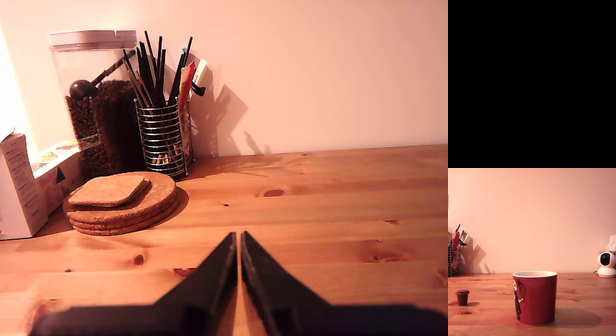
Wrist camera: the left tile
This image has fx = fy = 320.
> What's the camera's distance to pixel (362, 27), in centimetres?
62.2cm.
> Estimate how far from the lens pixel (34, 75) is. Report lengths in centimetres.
66.1cm.
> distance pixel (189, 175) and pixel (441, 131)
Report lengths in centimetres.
55.0cm.
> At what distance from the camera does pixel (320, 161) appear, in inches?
25.7in.
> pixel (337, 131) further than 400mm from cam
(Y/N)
Y.
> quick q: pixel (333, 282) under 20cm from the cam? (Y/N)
N.
